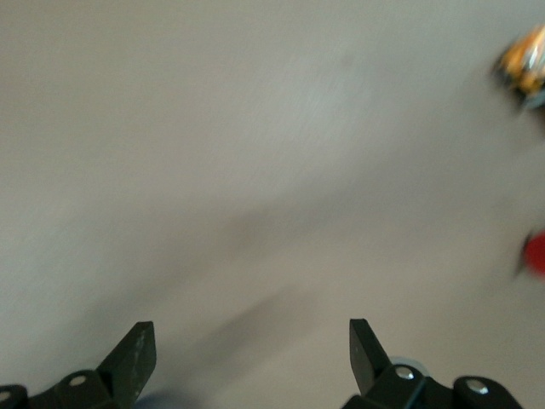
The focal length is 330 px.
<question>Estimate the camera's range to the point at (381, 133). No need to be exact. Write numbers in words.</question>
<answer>Twenty-five centimetres</answer>
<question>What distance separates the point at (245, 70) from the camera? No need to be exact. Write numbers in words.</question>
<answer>Twenty-three centimetres</answer>
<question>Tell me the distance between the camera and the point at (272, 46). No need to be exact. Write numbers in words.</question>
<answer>Twenty-three centimetres</answer>
